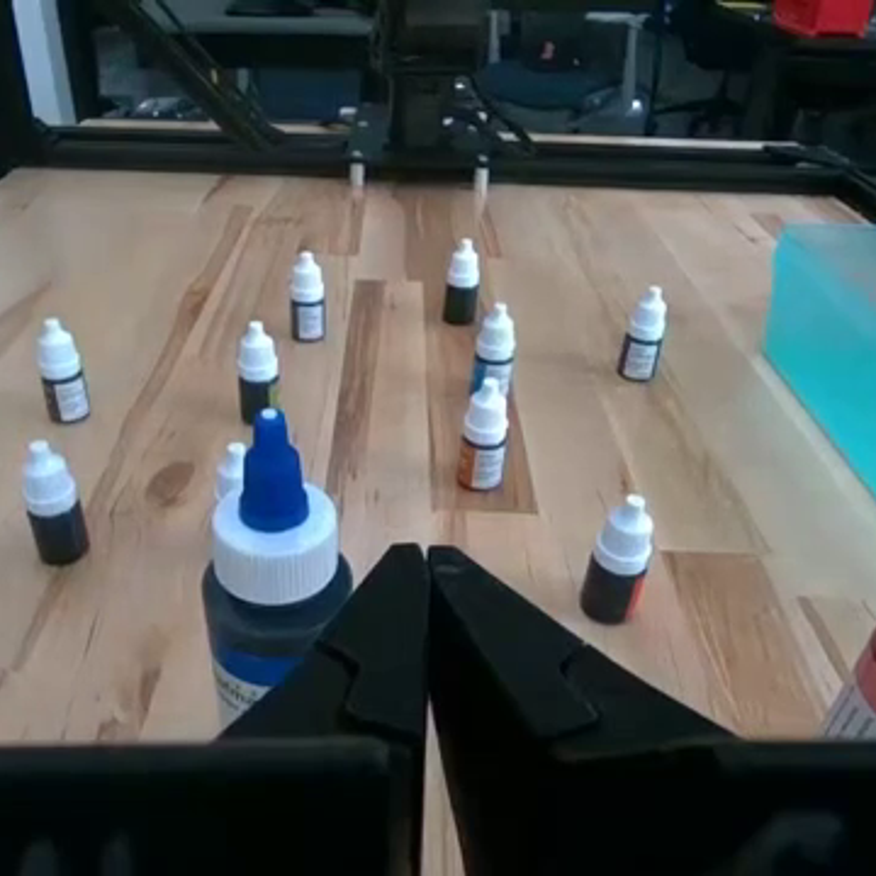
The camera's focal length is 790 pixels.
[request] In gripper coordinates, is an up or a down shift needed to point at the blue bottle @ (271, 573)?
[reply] down
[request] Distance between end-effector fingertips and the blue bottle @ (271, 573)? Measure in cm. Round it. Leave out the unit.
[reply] 6
